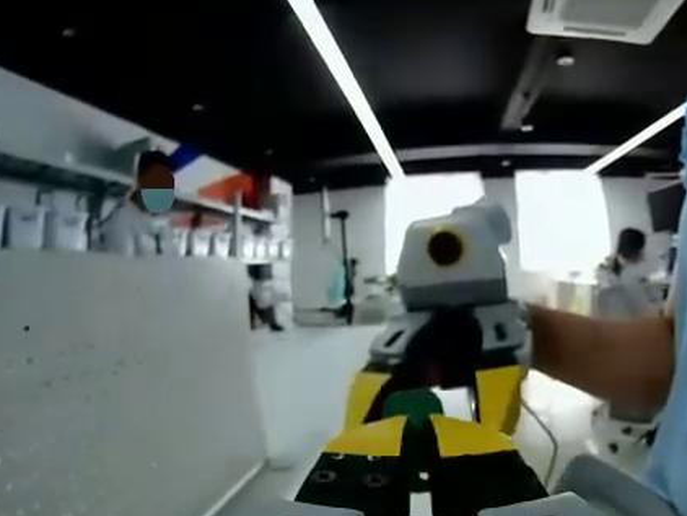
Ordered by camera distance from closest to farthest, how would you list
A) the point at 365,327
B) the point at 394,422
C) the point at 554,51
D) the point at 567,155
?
the point at 394,422
the point at 365,327
the point at 554,51
the point at 567,155

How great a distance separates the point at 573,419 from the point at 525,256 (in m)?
3.19

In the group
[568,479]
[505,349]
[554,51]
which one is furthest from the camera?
[554,51]

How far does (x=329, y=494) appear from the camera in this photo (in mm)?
64

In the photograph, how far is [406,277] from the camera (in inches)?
9.22

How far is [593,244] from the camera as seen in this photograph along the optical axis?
411.4 centimetres

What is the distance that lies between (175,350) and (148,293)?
0.271 feet

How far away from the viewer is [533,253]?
444.0 centimetres

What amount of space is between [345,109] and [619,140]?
3645mm

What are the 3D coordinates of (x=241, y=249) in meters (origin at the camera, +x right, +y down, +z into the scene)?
(-1.185, -0.090, 3.885)

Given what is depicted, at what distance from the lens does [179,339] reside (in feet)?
1.35

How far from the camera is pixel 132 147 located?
2399 mm

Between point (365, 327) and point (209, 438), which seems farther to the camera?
point (365, 327)

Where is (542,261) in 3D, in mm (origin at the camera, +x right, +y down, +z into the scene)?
(2841, 53, 4369)

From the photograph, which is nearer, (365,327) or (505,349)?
(505,349)

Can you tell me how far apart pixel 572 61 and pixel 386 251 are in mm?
3647

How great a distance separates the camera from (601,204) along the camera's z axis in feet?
13.58

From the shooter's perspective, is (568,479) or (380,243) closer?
(568,479)

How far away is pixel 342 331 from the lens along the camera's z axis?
1.88 m

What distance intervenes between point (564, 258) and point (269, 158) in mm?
4398

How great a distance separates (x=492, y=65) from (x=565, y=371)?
317.0cm

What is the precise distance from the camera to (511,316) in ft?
0.65

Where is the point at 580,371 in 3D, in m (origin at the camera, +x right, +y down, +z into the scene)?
(0.217, 0.110, 0.255)
